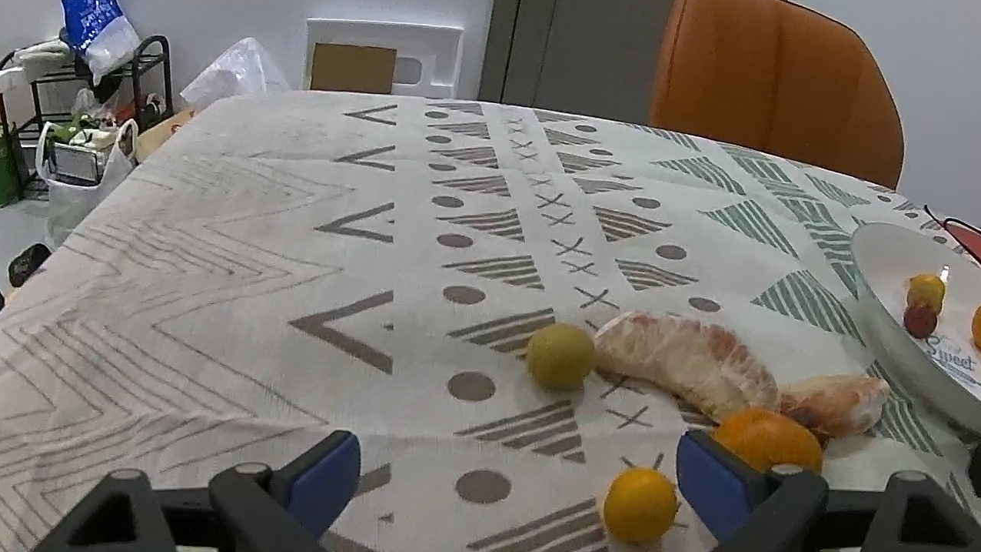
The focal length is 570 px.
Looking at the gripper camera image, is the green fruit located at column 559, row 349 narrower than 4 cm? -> Yes
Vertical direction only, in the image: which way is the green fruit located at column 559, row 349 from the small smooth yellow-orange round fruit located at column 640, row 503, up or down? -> up
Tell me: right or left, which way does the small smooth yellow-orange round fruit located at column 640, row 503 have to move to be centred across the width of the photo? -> left
